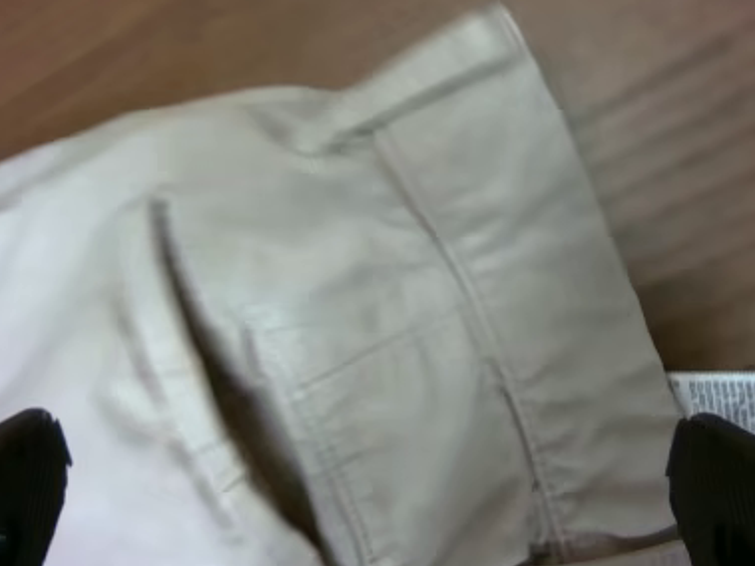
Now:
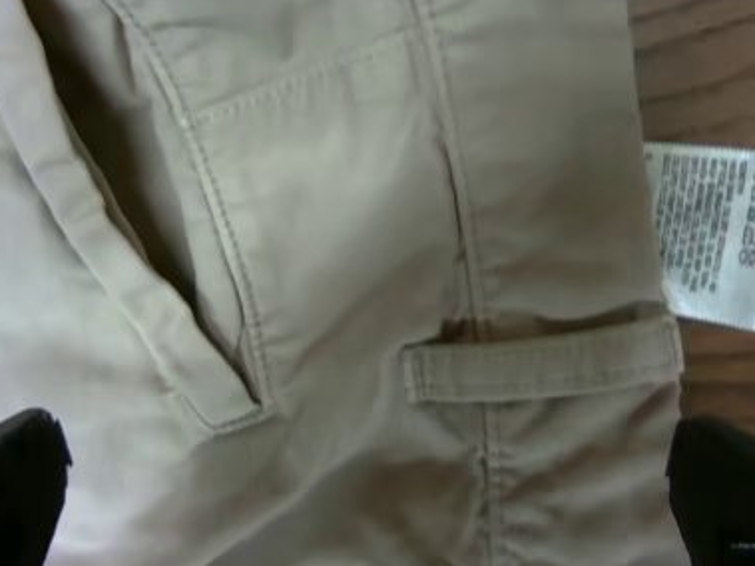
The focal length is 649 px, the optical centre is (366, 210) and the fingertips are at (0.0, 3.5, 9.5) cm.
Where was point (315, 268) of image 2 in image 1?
[416, 506]
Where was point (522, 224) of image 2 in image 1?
[583, 455]
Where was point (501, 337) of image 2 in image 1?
[581, 557]
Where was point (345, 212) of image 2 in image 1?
[434, 456]
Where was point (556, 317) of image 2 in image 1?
[626, 535]
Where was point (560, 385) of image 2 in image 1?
out of view
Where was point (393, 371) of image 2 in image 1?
out of view
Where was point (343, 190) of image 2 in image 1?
[430, 437]
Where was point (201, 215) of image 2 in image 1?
[318, 470]
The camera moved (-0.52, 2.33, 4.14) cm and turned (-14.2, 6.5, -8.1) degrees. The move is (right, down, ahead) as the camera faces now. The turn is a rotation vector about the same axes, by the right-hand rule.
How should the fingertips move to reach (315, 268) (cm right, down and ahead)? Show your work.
In image 1: (416, 506)
Lens distortion: small
Without the rotation = (416, 506) rotated by (14.2, -6.5, 8.1) degrees = (313, 327)
Parallax in y = 327 - 268 = 59 px
Pixels from centre = 327 - 210 = 117 px
Depth = (focal length * move down - pixels from centre * move ahead) / parallax = (649 * 2.33 - 117 * 4.14) / 59 = (1512.17 - 484.38) / 59 = 1027.79 / 59 = 17.4 cm
Right of the camera = (x - centre x) * depth / focal length = (315 - 366) * 17.4 / 649 = -1.4 cm
Down from the camera = (y - centre y) * depth / focal length = (268 - 210) * 17.4 / 649 = 1.6 cm
From the fingertips = (right, down, depth) - fingertips = (-1.4, 1.6, 17.4) - (0.0, 3.5, 9.5) = (-1.4, -1.9, 7.9) cm
Would the fingertips close on that exact spot? no
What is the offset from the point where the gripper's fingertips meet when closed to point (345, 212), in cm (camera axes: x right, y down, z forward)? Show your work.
In image 1: (434, 456)
Lens distortion: small
Without the rotation = (434, 456) rotated by (14.2, -6.5, 8.1) degrees = (336, 286)
Parallax in y = 286 - 212 = 74 px
Pixels from centre = 286 - 210 = 76 px
Depth = (focal length * move down - pixels from centre * move ahead) / parallax = (649 * 2.33 - 76 * 4.14) / 74 = (1512.17 - 314.64) / 74 = 1197.53 / 74 = 16.2 cm
Right of the camera = (x - centre x) * depth / focal length = (345 - 366) * 16.2 / 649 = -0.5 cm
Down from the camera = (y - centre y) * depth / focal length = (212 - 210) * 16.2 / 649 = 0.0 cm
From the fingertips = (right, down, depth) - fingertips = (-0.5, 0.0, 16.2) - (0.0, 3.5, 9.5) = (-0.5, -3.5, 6.7) cm
Would the fingertips close on that exact spot? no
